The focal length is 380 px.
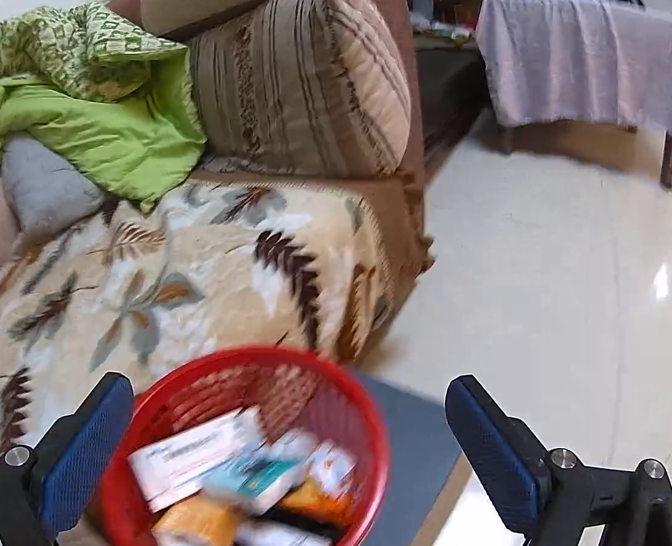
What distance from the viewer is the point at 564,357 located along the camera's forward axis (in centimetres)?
72.5

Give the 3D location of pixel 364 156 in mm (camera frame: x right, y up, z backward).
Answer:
(44, 171, -535)

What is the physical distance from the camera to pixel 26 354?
342 mm

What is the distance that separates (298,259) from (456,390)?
35.0 cm

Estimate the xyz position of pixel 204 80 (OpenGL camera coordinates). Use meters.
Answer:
(-0.267, 0.407, -0.681)

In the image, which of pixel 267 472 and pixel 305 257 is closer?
pixel 267 472

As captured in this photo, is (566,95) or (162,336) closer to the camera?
(162,336)

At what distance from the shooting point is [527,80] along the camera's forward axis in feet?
4.330

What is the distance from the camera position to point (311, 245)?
0.456 metres

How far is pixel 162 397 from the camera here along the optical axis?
280 millimetres

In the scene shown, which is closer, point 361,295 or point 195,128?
point 361,295

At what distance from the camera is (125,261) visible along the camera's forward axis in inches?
18.35

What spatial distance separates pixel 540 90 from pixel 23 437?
1865 mm

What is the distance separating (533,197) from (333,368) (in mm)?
1284

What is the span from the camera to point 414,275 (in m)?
0.656

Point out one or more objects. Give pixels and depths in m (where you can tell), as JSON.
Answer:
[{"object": "lilac cloth", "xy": [590, 53]}, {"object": "white paper packet", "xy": [190, 460], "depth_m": 0.267}, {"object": "dark mat", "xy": [413, 463], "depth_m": 0.376}, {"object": "red mesh basket", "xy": [364, 426]}, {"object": "orange wrapper", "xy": [199, 524], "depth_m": 0.217}, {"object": "glossy tile floor", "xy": [572, 304], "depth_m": 0.837}]

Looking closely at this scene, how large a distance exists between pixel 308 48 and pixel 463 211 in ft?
2.969

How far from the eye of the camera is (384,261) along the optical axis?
55.8cm
